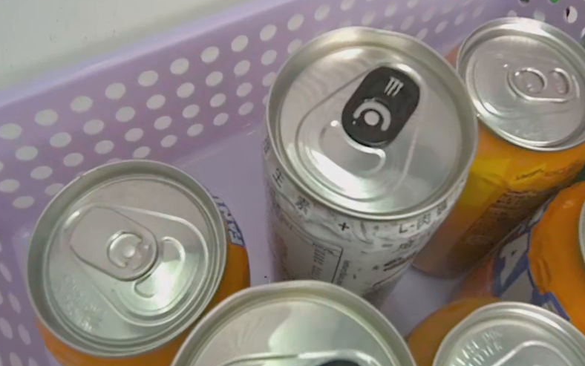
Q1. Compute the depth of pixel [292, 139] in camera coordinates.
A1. 13 centimeters

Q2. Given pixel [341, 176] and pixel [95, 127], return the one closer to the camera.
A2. pixel [341, 176]

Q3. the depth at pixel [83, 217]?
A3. 14 centimeters

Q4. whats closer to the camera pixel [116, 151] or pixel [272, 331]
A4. pixel [272, 331]

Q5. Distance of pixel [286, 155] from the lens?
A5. 13 centimeters

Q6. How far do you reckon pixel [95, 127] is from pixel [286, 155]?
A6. 14 centimeters

